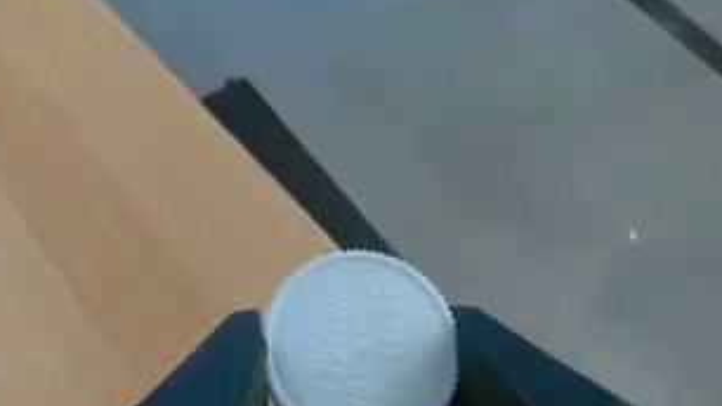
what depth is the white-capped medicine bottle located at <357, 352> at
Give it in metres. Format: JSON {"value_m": 0.102}
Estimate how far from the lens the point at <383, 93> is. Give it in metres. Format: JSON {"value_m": 1.481}
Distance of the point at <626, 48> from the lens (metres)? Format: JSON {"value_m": 1.645}
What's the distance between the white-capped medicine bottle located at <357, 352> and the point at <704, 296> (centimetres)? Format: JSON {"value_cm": 143.6}
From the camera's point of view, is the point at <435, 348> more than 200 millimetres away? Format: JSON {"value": false}
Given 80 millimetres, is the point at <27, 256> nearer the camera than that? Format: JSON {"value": false}
